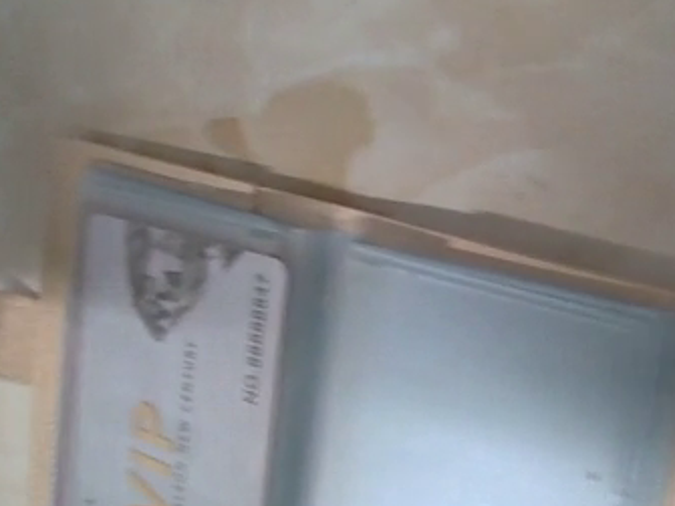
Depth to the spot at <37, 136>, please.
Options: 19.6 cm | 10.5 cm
19.6 cm

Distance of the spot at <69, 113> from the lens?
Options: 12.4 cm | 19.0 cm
19.0 cm

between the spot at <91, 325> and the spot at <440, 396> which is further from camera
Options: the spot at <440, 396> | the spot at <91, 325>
the spot at <91, 325>

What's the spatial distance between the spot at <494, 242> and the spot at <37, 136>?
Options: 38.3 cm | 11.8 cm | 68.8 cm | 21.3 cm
11.8 cm

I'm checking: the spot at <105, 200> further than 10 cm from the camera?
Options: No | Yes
Yes

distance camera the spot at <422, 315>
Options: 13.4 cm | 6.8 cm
13.4 cm

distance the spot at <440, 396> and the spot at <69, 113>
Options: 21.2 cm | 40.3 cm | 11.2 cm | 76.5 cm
11.2 cm

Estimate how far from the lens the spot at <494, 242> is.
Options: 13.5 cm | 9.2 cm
13.5 cm

